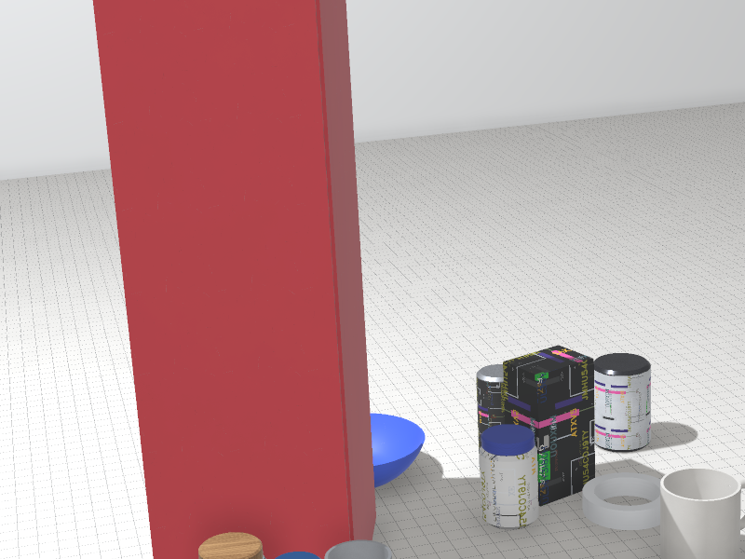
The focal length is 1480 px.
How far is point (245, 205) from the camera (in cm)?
139.6
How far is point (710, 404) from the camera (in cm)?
200.9
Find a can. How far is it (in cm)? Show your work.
Location: (622, 402)
Opposite edges: (622, 353), (622, 452)
Apparent size = 452 - 353 = 99 px
Actual size ~ 12.5 cm
Depth = focal length * actual size / apparent size = 1480 * 12.5 / 99 = 186.9 cm
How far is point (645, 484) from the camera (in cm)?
174.1
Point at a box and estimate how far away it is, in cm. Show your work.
Location: (555, 415)
Opposite edges: (548, 349), (550, 502)
Apparent size = sqrt((550 - 548)**2 + (502 - 349)**2) = 153 px
Actual size ~ 18.1 cm
Depth = focal length * actual size / apparent size = 1480 * 18.1 / 153 = 175.1 cm
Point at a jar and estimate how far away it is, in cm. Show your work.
Location: (508, 476)
Opposite edges: (507, 424), (510, 529)
Apparent size = sqrt((510 - 507)**2 + (529 - 424)**2) = 105 px
Actual size ~ 11.9 cm
Depth = focal length * actual size / apparent size = 1480 * 11.9 / 105 = 167.7 cm
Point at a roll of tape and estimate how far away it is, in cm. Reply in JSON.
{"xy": [622, 512], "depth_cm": 166.7}
